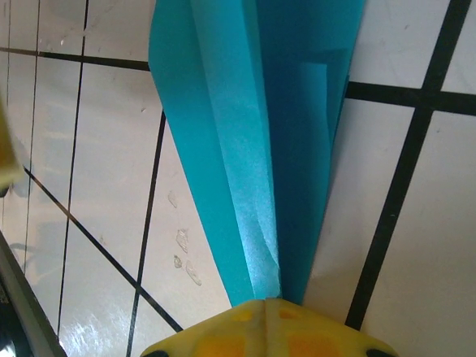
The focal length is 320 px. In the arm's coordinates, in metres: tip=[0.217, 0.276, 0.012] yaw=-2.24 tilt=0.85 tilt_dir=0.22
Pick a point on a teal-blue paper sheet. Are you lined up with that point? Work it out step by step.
Teal-blue paper sheet: at (250, 73)
Spot straight below the gripper: (275, 313)
Offset right in the picture ≈ 0.012 m (measured parallel to the ground, though from here the point appears left of the landing spot)
Offset up in the picture ≈ 0.063 m
Picture right, in the arm's axes = (cos(yaw), sin(yaw)) = (cos(-2.24), sin(-2.24)) = (-0.620, -0.784)
Picture up, in the arm's axes = (-sin(yaw), cos(yaw)) = (0.784, -0.620)
Move = offset right × picture right + offset up × picture up = 0.012 × (-0.620, -0.784) + 0.063 × (0.784, -0.620) = (0.042, -0.048) m
Target = tip + move = (0.217, 0.276) + (0.042, -0.048) = (0.259, 0.228) m
Distance to move = √(0.042² + (-0.048)²) = 0.064 m
Lined up (within 0.02 m)? 0.064 ≥ 0.02, so no
